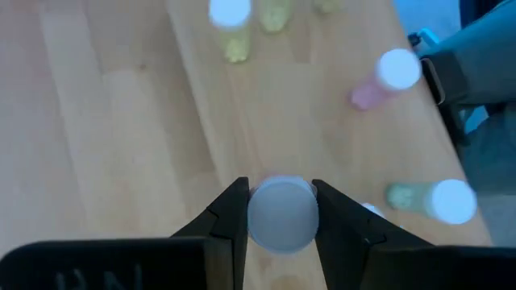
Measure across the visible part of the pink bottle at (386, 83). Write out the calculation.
True size ≈ 2.4 cm
Endpoints: (375, 64), (393, 96)
Size in the image = √((393 − 375)² + (96 − 64)²) = 37 px
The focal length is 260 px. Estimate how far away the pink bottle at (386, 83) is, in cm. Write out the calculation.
Distance from the camera = focal length × true size ÷ size in the image = 260 × 2.4 ÷ 37 = 16.9 cm
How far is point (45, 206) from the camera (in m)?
0.25
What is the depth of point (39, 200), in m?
0.25
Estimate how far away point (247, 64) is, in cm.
22.7
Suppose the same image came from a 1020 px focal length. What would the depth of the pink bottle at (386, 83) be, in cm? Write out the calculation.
Distance from the camera = focal length × true size ÷ size in the image = 1020 × 2.4 ÷ 37 = 66.2 cm
